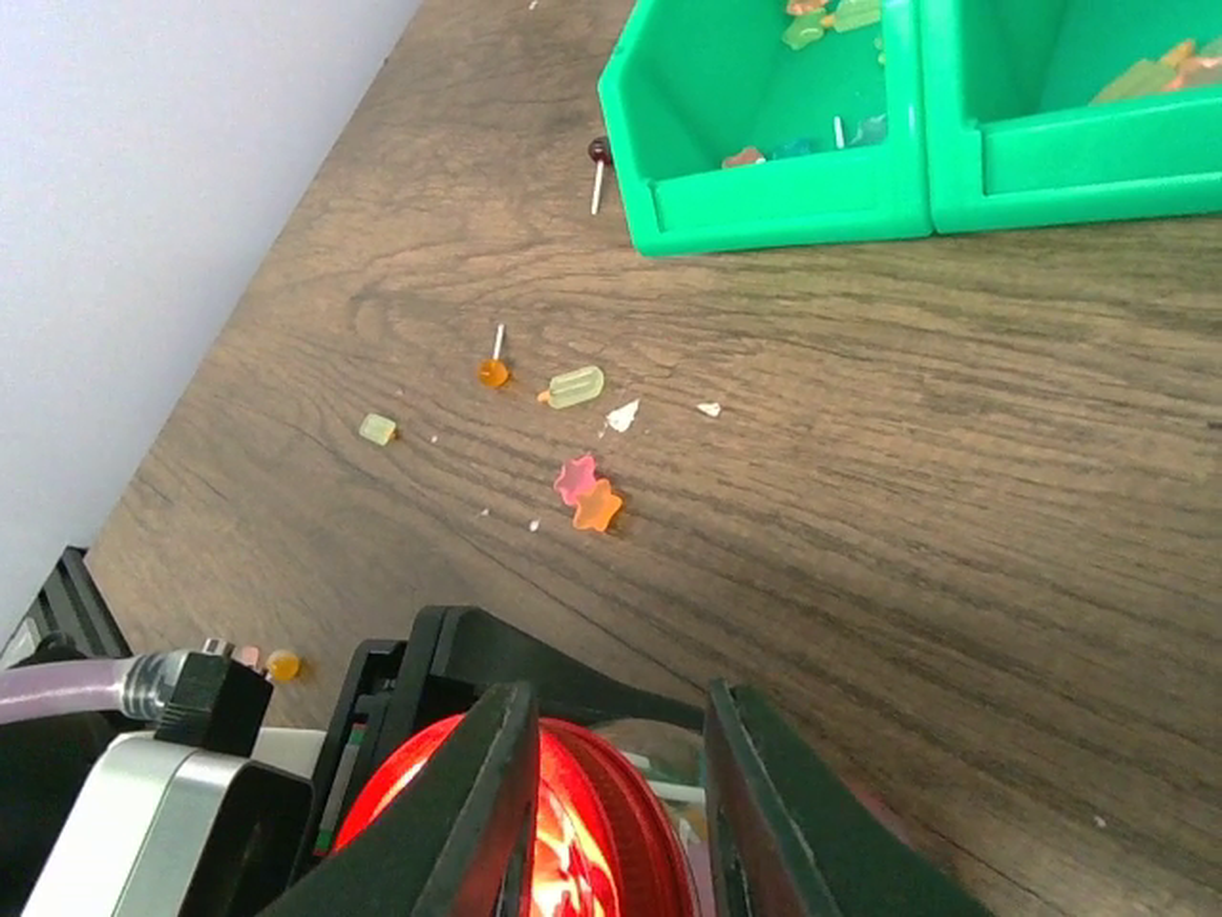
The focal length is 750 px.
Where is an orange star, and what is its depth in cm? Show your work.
Position in the image: (600, 505)
Opposite edges: (582, 528), (610, 487)
Span in pixels = sqrt((610 - 582)^2 + (528 - 487)^2) = 50 px
Physical span ≈ 2.0 cm
Depth = focal length * physical span / span in pixels = 750 * 2.0 / 50 = 30.0 cm
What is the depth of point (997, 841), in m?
0.178
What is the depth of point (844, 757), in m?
0.207
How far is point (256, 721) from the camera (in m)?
0.140
